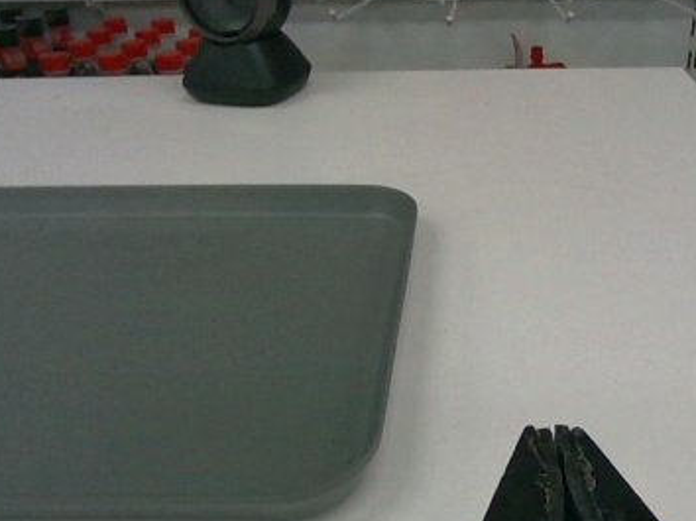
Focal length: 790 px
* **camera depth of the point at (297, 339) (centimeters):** 37.4
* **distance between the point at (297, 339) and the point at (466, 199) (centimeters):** 18.1
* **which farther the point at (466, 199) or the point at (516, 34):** point at (516, 34)
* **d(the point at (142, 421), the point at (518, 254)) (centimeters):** 21.6
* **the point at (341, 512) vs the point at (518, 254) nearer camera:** point at (341, 512)
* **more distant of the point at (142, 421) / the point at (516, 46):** point at (516, 46)
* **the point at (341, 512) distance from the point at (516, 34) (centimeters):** 103.4
